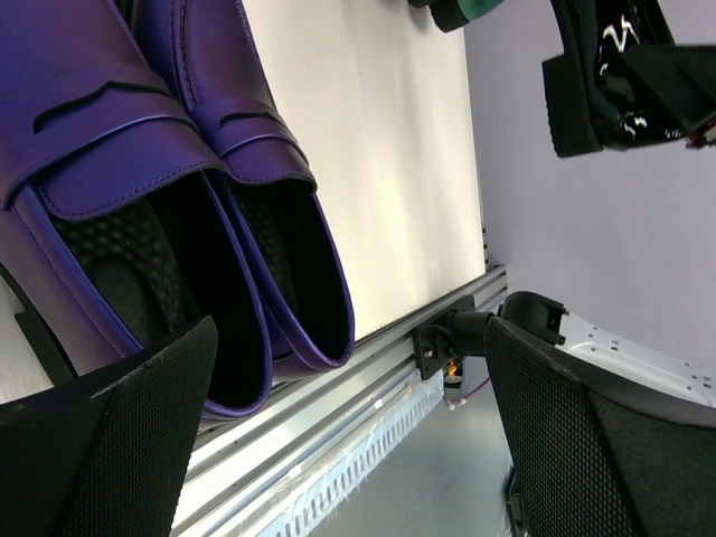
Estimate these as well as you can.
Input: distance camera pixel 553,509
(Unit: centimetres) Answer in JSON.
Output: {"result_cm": 10}
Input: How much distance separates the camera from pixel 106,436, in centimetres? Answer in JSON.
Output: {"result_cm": 8}
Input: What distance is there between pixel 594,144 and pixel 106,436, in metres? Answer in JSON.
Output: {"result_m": 0.39}
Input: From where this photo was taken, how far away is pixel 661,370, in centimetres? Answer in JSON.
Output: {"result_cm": 50}
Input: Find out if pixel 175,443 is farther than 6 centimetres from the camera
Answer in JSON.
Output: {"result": true}
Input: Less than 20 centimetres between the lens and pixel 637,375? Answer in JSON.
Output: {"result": false}
